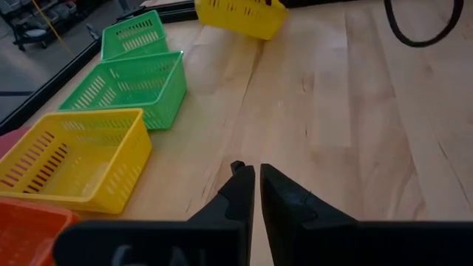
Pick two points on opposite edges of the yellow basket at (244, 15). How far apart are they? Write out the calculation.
Real span ≈ 14.4 cm
Edges: (199, 19), (284, 19)
Apparent span = 284 − 199 = 85 px
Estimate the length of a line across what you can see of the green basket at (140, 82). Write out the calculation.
Real span ≈ 16.9 cm
Edges: (61, 105), (186, 88)
Apparent span = √((186 − 61)² + (105 − 88)²) = 126 px
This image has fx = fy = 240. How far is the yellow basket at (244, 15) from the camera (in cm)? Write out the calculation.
Depth = focal length × real span / apparent span = 240 × 14.4 / 85 = 40.7 cm
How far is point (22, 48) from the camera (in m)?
2.842
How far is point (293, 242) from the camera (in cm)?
6.5
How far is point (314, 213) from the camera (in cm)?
6.3
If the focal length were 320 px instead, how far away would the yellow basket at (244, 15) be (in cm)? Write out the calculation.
Depth = focal length × real span / apparent span = 320 × 14.4 / 85 = 54.2 cm
